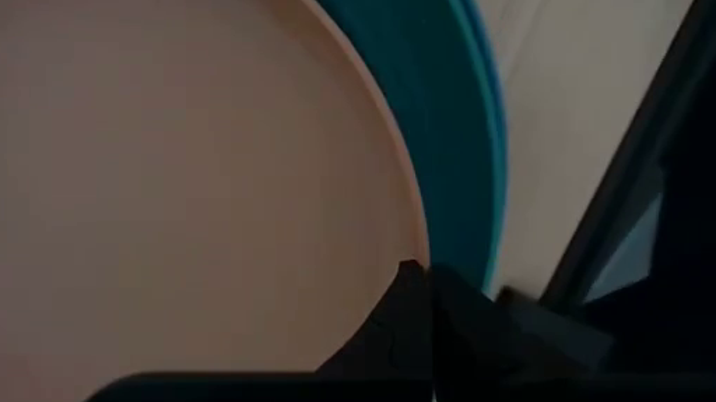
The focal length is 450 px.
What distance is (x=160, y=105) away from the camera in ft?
0.43

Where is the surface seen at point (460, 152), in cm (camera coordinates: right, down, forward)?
(3.1, -1.4, 13.3)

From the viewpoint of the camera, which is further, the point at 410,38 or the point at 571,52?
the point at 571,52

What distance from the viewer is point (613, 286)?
197mm

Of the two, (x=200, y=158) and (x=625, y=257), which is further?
(x=625, y=257)

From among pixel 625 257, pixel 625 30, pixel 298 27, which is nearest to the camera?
pixel 298 27

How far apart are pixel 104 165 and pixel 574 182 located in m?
0.17

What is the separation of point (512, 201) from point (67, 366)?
6.59 inches

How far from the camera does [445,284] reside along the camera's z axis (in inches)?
3.49

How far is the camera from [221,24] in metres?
0.12

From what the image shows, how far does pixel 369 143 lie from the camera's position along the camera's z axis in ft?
0.41

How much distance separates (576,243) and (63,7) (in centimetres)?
19.8

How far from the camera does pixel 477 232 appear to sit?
0.14 metres

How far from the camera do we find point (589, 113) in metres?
0.18

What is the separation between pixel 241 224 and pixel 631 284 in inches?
6.86

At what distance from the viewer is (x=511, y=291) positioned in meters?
0.19

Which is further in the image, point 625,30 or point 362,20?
point 625,30

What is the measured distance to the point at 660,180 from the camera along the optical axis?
7.31 inches

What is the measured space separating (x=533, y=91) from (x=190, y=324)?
0.15m

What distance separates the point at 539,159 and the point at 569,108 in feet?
0.08

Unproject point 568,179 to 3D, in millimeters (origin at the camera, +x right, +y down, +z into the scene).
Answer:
(88, -9, 183)

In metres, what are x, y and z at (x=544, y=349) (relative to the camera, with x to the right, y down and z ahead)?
(0.027, 0.021, 0.063)

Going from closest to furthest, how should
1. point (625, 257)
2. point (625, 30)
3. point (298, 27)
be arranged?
point (298, 27)
point (625, 30)
point (625, 257)
